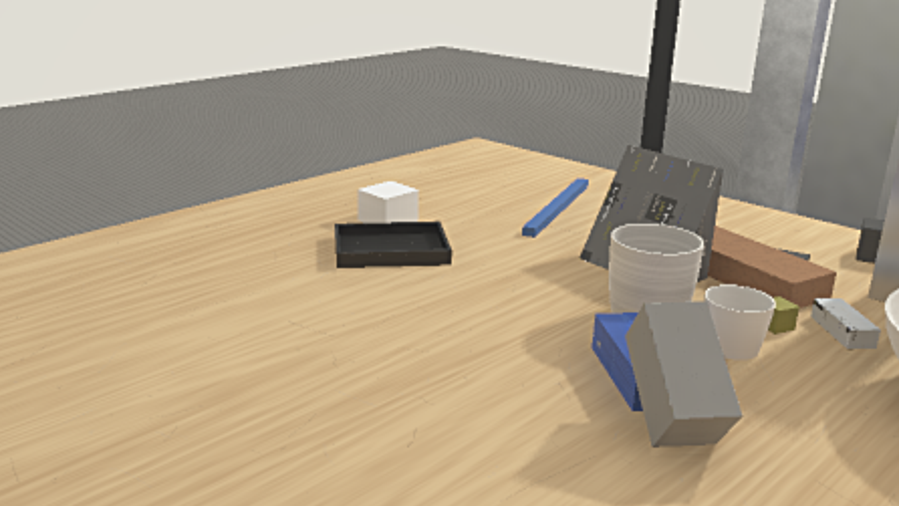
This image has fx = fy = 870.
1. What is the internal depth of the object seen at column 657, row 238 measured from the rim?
73 mm
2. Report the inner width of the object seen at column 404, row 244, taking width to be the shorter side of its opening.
83 mm
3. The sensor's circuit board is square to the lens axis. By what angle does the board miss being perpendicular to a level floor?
21°
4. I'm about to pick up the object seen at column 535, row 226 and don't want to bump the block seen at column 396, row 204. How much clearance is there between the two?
126 mm
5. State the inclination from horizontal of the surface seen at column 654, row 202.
61°
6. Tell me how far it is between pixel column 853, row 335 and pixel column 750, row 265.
125 mm
